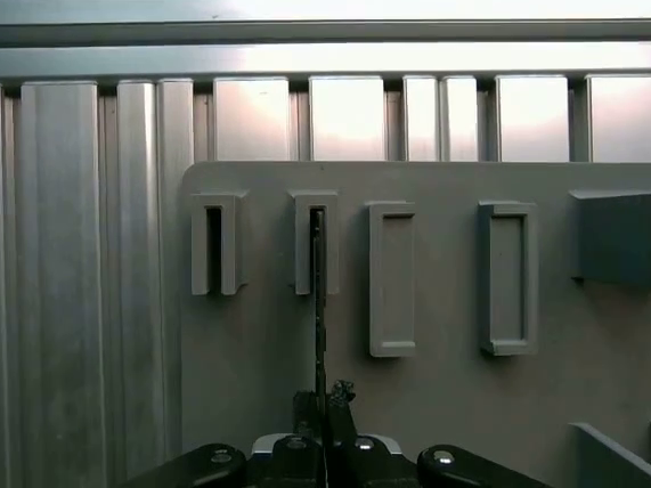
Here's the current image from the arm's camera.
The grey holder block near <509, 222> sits 17.4 centimetres from the camera.
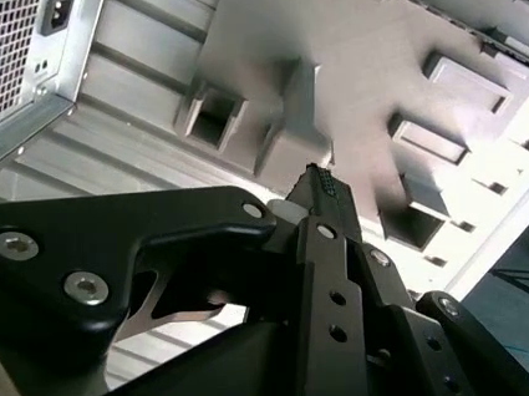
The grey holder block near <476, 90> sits 32.9 centimetres from the camera.
